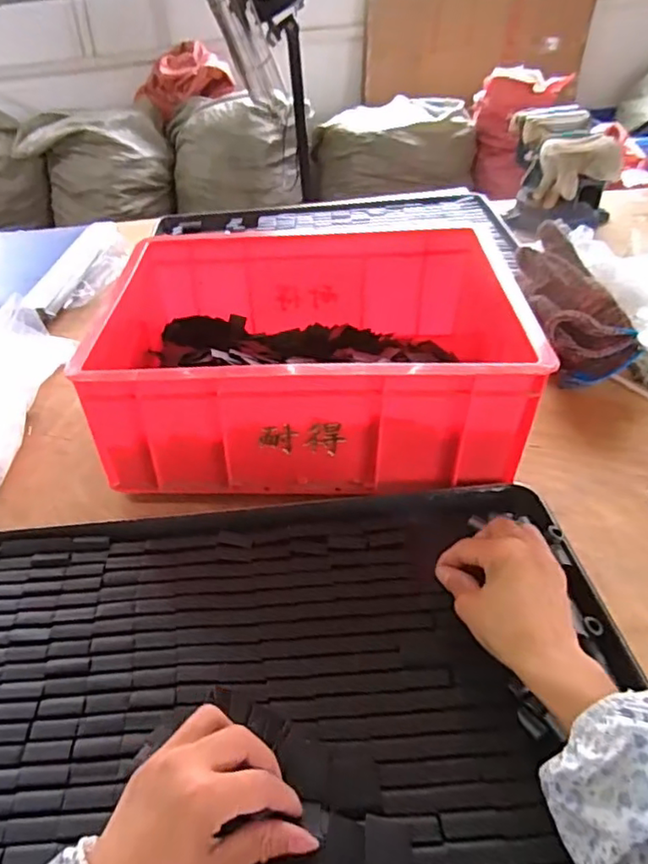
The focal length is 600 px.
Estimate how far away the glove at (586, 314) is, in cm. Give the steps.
Edge pixels: (543, 223), (607, 379)
Physical size ≈ 19.7 cm
Size in pixels = √((607 - 543)² + (379 - 223)²) = 169 px
Distance from the camera = focal length × physical size / size in pixels = 600 × 19.7 / 169 = 69.9 cm
